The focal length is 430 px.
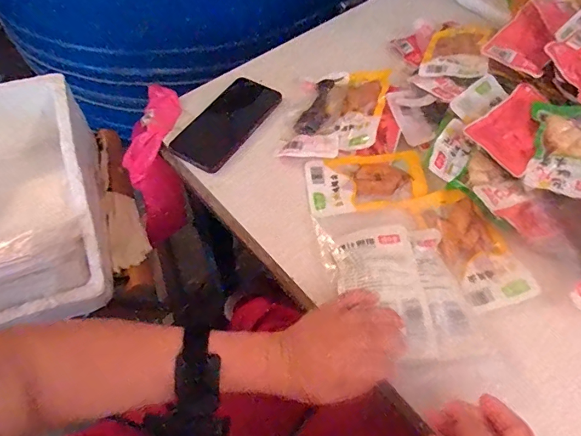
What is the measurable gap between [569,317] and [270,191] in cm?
32.8

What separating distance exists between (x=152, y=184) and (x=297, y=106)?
0.23 meters

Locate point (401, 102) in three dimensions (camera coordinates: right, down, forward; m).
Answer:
(0.145, -0.151, 0.558)

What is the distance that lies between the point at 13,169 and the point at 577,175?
2.619 ft

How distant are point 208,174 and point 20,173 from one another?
0.40m

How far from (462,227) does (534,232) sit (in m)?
0.07

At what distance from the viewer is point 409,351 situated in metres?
0.39

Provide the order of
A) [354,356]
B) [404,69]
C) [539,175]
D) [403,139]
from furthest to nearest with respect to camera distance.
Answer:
[404,69]
[403,139]
[539,175]
[354,356]

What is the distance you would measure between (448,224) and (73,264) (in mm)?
474

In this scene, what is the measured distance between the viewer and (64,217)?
53.9 cm

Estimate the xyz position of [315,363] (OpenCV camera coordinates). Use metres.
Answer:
(0.021, 0.123, 0.370)

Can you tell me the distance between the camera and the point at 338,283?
429 millimetres

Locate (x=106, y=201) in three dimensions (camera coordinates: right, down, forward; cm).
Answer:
(-29.2, -2.6, 66.7)

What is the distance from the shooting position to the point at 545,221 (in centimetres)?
46.4

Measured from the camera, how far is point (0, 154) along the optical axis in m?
0.67

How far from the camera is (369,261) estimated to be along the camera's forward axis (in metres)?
0.44

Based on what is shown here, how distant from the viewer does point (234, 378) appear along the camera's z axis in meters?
0.36

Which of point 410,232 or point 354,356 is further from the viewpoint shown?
point 410,232

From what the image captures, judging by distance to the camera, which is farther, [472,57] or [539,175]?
[472,57]

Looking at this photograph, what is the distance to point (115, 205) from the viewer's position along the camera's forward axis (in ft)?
2.18

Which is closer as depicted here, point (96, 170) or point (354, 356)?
point (354, 356)

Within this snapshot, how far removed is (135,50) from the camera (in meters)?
0.88

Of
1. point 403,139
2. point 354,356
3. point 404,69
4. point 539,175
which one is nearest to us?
point 354,356
